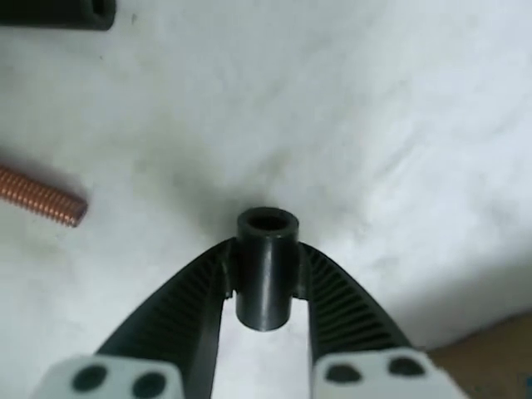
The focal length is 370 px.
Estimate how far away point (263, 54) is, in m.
0.10
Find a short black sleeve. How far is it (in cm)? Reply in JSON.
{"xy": [266, 274], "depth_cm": 11.1}
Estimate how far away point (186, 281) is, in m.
0.10
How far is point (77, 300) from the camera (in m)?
0.13
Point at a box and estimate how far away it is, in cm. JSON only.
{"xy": [498, 350], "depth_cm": 12.4}
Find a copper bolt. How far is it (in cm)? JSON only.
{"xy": [45, 199], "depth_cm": 11.0}
